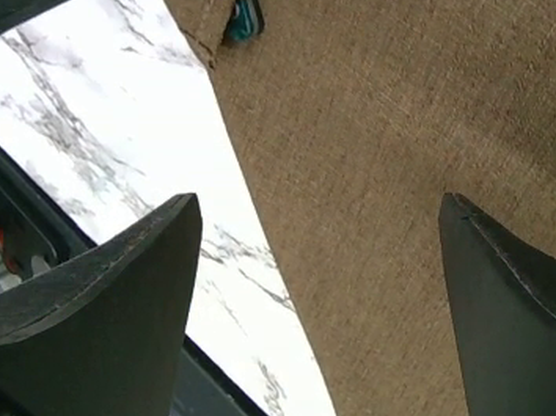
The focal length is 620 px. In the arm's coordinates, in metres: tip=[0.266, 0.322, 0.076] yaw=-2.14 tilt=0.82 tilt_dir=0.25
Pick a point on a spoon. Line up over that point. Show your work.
Spoon: pixel (247, 14)
Going straight down, the gripper lands at: (437, 139)
Gap right in the image ≈ -0.074 m
Gap up in the image ≈ 0.032 m
Image right, in the arm's axes = (cos(yaw), sin(yaw)) = (cos(-2.14), sin(-2.14)) = (-0.539, -0.842)
Image up, in the arm's axes = (-sin(yaw), cos(yaw)) = (0.842, -0.539)
Move = gap right × image right + gap up × image up = -0.074 × (-0.539, -0.842) + 0.032 × (0.842, -0.539) = (0.067, 0.045) m
Goal = tip + move = (0.266, 0.322) + (0.067, 0.045) = (0.333, 0.367) m
Distance to move = √(0.067² + 0.045²) = 0.081 m
Lined up to begin with (within 0.02 m)? 0.081 ≥ 0.02, so no
